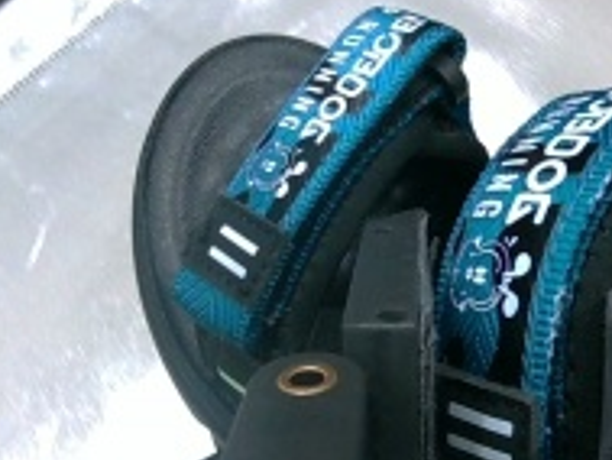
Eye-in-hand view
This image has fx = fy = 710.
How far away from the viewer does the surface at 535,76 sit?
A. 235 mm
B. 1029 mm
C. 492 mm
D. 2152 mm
A
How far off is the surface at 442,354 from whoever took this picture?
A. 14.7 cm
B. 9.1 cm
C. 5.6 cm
B
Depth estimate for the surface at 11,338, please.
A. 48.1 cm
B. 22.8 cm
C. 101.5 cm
B
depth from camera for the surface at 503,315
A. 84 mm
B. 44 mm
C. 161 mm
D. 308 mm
A
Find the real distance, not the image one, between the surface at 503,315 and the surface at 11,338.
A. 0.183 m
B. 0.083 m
A
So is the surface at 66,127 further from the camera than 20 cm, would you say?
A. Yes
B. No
A
